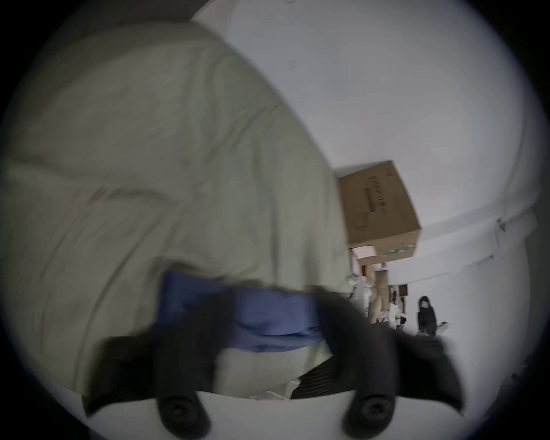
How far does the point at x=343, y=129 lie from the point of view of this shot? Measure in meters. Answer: 0.900
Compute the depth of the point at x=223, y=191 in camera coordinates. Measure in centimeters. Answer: 26.0
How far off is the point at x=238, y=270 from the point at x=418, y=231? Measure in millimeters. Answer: 1028
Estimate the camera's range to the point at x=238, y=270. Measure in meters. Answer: 0.247
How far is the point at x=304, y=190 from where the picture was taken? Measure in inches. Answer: 21.5
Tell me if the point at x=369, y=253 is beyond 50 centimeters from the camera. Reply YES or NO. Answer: YES
